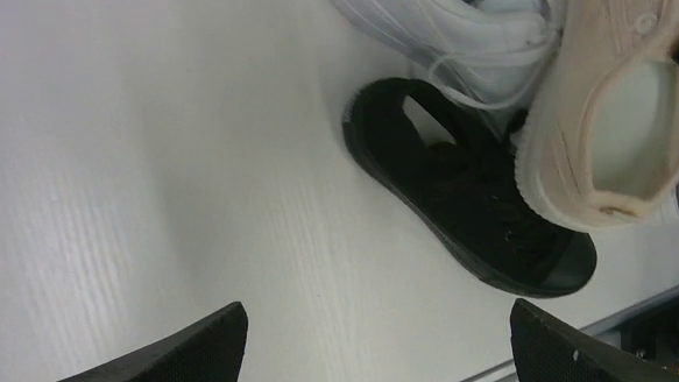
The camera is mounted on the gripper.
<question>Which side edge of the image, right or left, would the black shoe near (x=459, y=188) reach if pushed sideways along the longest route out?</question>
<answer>Left.</answer>
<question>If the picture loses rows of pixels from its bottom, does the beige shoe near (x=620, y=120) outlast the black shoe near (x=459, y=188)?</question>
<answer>Yes.</answer>
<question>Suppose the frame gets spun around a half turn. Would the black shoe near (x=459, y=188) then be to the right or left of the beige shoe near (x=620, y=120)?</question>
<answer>Right.</answer>
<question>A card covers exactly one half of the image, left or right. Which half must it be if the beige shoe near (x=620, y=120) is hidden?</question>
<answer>Right.</answer>
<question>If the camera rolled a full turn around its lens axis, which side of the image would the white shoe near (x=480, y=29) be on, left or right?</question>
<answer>Right.</answer>
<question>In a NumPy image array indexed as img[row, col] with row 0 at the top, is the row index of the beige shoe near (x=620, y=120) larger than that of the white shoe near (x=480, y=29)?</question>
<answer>Yes.</answer>
